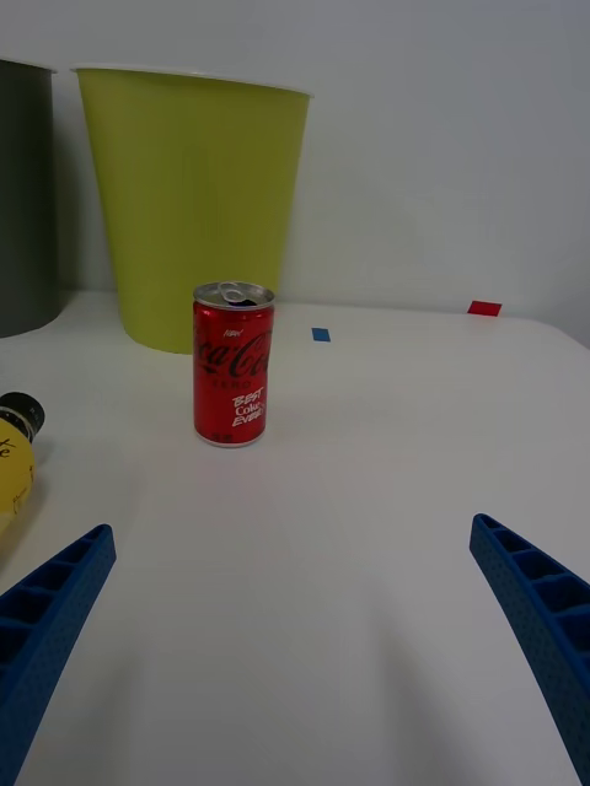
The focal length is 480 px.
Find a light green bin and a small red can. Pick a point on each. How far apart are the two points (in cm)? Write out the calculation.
Light green bin: pixel (189, 203), depth ≈ 39.0 cm
Small red can: pixel (234, 364), depth ≈ 30.3 cm
Gap in the image plane ≈ 14.4 cm
Depth gap = 39.0 − 30.3 = 8.7 cm
Straight-line distance = √(gap in the image plane² + depth gap²) = √(14.4² + 8.7²) = 16.8 cm
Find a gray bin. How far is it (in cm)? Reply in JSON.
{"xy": [23, 198], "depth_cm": 42.6}
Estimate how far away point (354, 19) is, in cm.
47.6
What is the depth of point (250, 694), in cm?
19.4
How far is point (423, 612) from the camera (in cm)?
23.6
